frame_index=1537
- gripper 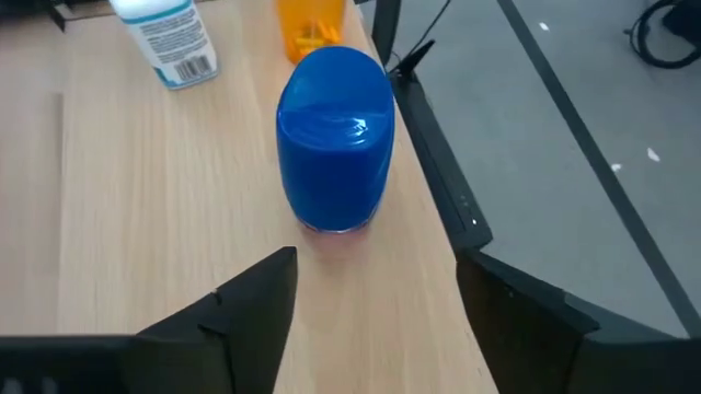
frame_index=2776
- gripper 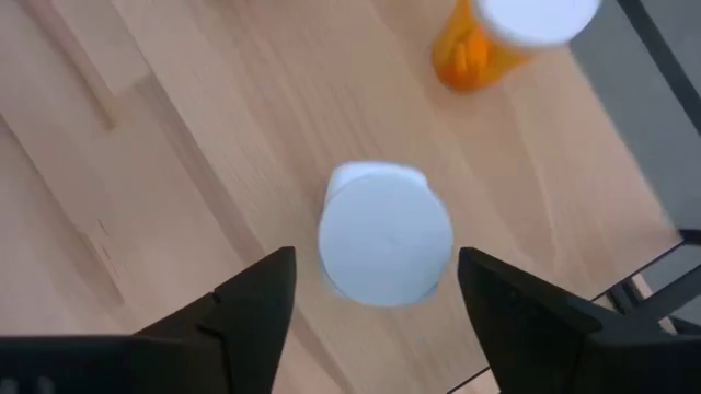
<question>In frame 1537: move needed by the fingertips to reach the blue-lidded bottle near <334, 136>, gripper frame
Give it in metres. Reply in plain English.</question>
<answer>0.015 meters left, 0.035 meters up and 0.016 meters forward in the gripper frame.</answer>
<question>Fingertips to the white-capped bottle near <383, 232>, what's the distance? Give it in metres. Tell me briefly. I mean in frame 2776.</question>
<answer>Roughly 0.014 meters.</answer>
